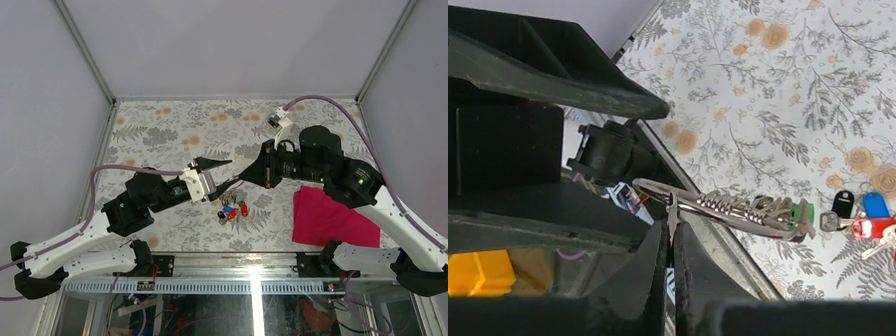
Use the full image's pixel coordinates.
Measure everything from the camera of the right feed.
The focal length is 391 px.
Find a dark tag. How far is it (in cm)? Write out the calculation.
Location: (842, 204)
Edge pixels: (839, 217), (847, 191)
Size in pixels = sqrt((847 - 839)^2 + (217 - 191)^2) = 27 px
Actual size ≈ 3.3 cm
Depth = focal length * actual size / size in pixels = 391 * 3.3 / 27 = 47.8 cm
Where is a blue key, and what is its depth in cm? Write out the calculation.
Location: (875, 207)
Edge pixels: (870, 192), (878, 218)
Size in pixels = sqrt((878 - 870)^2 + (218 - 192)^2) = 27 px
Actual size ≈ 3.0 cm
Depth = focal length * actual size / size in pixels = 391 * 3.0 / 27 = 43.4 cm
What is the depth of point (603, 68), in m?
0.163
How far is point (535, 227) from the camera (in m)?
0.148
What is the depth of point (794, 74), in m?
0.530
